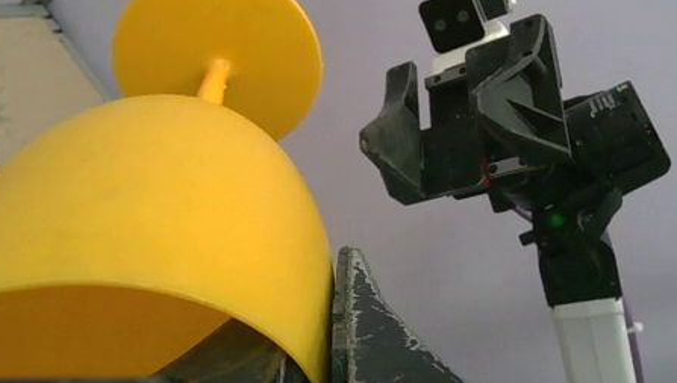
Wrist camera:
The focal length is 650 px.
I want to know how far the spot at (256, 292) is from the spot at (35, 244).
(A) 0.3 in
(B) 0.5 in
(C) 1.2 in
Answer: C
Give the depth of the spot at (93, 270) relative to the camera.
(A) 0.4 in
(B) 3.3 in
(C) 0.9 in
(D) 1.7 in
Answer: B
The spot at (455, 236) — depth?
(A) 14.9 in
(B) 35.1 in
(C) 22.9 in
Answer: B
How far does the camera sit from the spot at (377, 140)?
(A) 14.6 in
(B) 9.6 in
Answer: A
